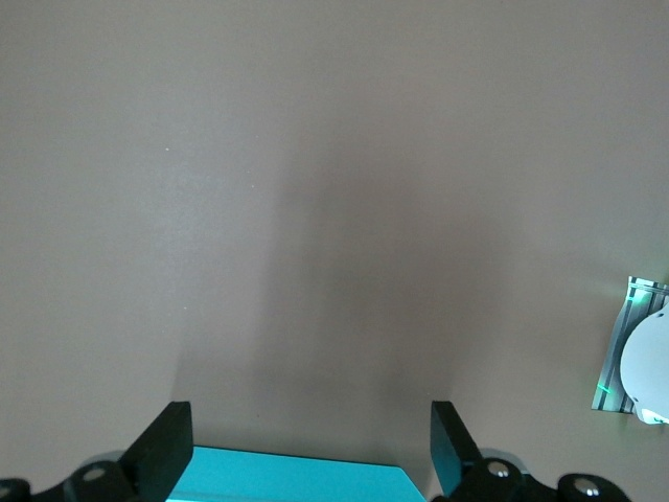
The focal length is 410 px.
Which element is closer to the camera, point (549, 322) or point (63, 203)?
point (63, 203)

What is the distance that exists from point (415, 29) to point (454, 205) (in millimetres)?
206

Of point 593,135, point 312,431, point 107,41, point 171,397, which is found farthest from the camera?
point 593,135

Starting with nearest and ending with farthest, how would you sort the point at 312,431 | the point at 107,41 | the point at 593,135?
the point at 107,41, the point at 312,431, the point at 593,135

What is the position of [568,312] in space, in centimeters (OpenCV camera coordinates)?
(31.1, 7.6, 54.3)

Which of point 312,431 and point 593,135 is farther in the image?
point 593,135

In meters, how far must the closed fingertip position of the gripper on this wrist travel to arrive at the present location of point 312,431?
0.358

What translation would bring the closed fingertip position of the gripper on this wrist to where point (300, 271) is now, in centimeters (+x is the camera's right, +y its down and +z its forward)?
(-3.2, -4.4, 29.9)

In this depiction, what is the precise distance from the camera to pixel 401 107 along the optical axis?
1.524ft

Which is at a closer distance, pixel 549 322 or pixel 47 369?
pixel 47 369

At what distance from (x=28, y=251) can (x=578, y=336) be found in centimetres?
66.8

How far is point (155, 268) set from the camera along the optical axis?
43.1 cm

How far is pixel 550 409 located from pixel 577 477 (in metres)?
0.538

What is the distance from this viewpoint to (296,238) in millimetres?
458

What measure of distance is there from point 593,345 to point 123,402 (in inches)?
23.71

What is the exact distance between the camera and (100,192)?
412 mm

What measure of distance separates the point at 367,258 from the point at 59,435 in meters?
0.386

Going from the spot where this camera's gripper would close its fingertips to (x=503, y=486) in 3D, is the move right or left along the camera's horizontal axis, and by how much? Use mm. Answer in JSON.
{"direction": "right", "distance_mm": 50}

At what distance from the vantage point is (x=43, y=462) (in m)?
0.431

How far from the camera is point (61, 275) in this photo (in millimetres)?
413

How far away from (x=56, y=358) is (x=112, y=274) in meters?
0.105

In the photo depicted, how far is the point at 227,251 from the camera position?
0.444 meters

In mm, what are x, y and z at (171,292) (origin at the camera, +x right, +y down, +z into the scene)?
(-179, 40, 437)

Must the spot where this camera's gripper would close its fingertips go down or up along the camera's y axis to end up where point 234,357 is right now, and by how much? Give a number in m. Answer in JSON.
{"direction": "down", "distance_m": 0.053}

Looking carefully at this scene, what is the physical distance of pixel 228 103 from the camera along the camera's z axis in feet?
1.399

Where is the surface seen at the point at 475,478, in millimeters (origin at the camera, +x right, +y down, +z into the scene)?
(35, 56, 101)

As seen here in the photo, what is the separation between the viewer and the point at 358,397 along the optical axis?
495 mm
